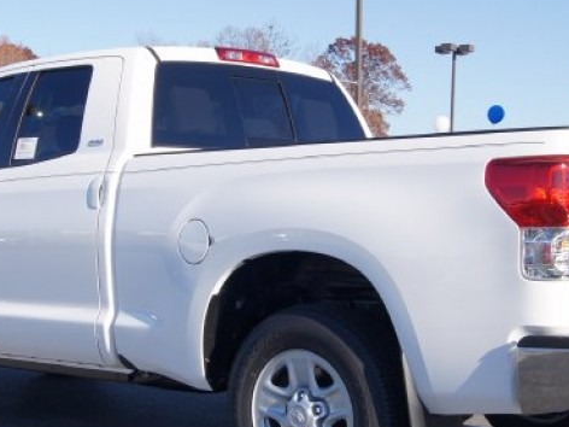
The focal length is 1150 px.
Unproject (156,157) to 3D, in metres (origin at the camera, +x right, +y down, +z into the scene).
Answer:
(-0.59, -0.26, 5.31)

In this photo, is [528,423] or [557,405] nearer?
[557,405]

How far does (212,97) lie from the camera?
19.9 feet

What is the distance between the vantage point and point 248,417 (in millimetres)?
4841

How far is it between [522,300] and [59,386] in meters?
4.90

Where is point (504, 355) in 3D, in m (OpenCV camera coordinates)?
(0.78, 0.50, 4.10)

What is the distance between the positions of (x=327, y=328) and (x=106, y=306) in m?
1.29

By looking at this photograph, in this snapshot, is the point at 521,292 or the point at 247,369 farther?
the point at 247,369

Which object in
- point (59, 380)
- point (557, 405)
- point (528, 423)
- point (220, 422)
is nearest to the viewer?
point (557, 405)

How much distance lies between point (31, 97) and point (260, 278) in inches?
74.7

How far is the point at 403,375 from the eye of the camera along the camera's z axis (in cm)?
453

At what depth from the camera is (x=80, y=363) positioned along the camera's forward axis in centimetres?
559

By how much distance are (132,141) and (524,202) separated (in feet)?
7.34

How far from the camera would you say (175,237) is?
504 centimetres

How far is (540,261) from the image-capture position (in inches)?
159

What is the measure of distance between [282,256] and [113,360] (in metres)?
1.09

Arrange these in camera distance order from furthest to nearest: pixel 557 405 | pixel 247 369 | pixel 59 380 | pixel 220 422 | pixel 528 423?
pixel 59 380, pixel 220 422, pixel 528 423, pixel 247 369, pixel 557 405

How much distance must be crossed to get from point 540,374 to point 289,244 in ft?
3.79

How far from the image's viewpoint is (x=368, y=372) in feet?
14.6

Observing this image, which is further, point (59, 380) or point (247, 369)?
point (59, 380)

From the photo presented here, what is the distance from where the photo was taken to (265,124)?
247 inches

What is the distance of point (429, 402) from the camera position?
431 centimetres

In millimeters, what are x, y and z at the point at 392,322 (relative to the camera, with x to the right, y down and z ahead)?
(418, 423, 4472)
